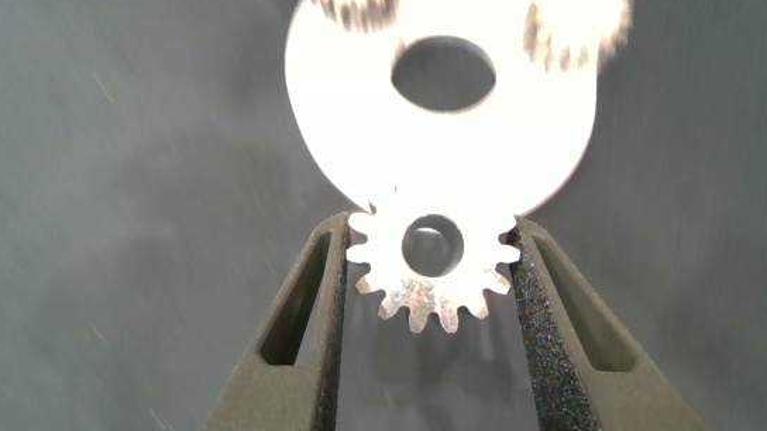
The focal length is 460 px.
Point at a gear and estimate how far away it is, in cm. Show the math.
Position in the image: (427, 293)
Edge pixels: (424, 328), (439, 202)
Apparent size = √((439 − 424)² + (328 − 202)²) = 127 px
Physical size ≈ 3.0 cm
Depth = focal length × physical size ÷ apparent size = 460 × 3.0 ÷ 127 = 10.9 cm
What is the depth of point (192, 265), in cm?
19.8
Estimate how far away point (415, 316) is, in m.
0.104
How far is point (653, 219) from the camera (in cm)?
21.3
